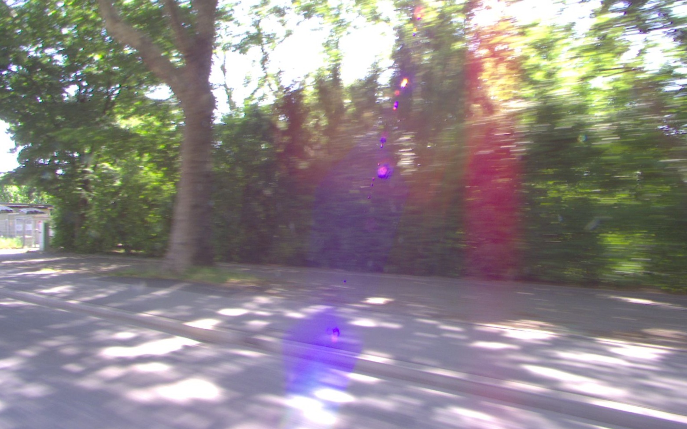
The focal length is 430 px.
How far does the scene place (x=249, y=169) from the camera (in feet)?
46.4

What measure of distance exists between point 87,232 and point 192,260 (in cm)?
1353

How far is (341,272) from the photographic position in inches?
470

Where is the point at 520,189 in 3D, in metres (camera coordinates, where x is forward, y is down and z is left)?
(8.94, -0.50, -3.70)

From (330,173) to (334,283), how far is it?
362 cm

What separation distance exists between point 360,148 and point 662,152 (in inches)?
278

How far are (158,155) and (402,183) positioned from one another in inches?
412

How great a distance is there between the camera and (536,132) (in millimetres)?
9112

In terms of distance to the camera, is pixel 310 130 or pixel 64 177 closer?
pixel 310 130

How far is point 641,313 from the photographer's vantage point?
6.63m

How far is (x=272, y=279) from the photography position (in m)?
10.1

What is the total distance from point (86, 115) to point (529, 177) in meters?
18.2

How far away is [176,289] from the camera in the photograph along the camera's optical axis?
29.6 ft

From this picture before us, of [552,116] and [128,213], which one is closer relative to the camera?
[552,116]

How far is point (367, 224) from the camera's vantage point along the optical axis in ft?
38.8

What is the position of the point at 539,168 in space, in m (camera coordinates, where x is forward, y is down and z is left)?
(9.13, -0.94, -4.19)

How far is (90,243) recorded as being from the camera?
65.6ft

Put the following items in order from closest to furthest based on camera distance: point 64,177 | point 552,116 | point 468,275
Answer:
point 552,116, point 468,275, point 64,177

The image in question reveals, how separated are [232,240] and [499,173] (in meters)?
9.07

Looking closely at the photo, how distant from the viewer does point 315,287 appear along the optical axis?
30.6ft

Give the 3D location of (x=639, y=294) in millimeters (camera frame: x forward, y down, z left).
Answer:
(8080, 1475, -5662)

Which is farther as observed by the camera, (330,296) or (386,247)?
(386,247)

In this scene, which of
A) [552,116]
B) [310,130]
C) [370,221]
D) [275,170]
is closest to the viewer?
[552,116]
